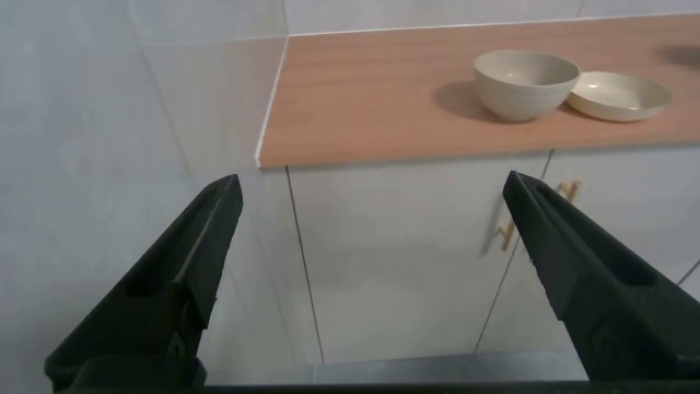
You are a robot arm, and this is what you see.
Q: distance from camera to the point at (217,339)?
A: 311 millimetres
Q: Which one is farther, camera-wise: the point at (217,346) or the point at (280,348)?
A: the point at (280,348)
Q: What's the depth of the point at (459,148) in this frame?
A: 478 millimetres
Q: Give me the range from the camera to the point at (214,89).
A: 333 millimetres
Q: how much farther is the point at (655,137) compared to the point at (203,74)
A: 189 millimetres
